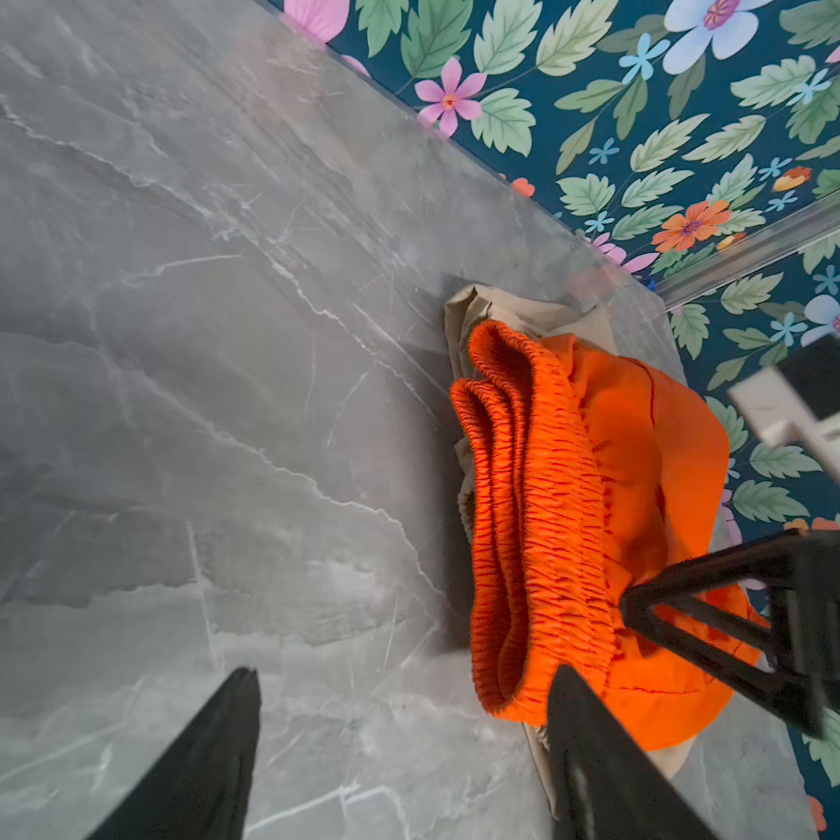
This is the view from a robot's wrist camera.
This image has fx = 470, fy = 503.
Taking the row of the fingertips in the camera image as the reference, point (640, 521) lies above it.
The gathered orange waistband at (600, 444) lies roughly 18.8 centimetres from the fingertips.
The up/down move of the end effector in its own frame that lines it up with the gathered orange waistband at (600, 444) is 3.2 centimetres down.
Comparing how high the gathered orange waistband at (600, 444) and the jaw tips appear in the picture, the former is higher.
